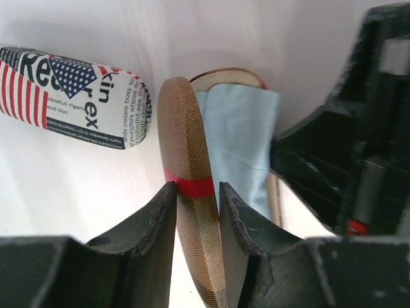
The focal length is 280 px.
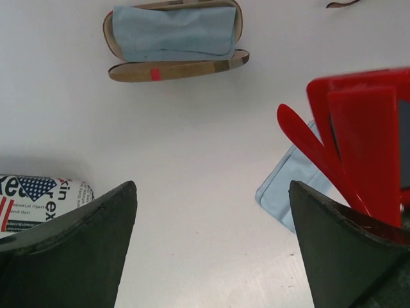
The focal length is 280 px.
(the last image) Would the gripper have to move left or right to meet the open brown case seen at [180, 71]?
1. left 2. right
1
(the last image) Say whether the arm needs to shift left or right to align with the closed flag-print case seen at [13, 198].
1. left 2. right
1
